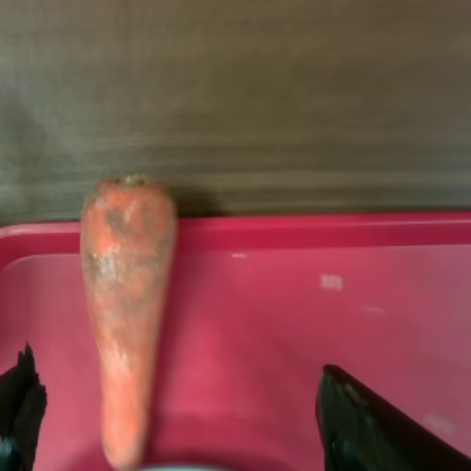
Query: Tell me the sideways distance I'd have to cover to line up with the red tray at (442,301). [cm] Round it.
Result: 12 cm to the right.
Query: how to center the jaws on the small orange carrot at (128,216)? left or right, up or down, how much
[cm] Round it.
Result: 2 cm to the left / 1 cm up.
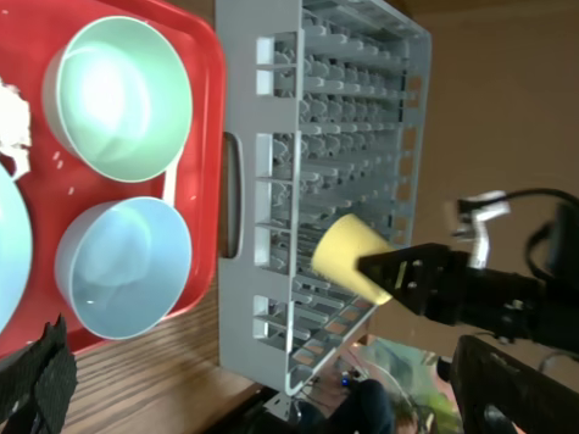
Query: Tell me the sideways distance I'd have to cover to line up with the red tray at (14,29). [cm] Round it.
Result: 17 cm to the left.
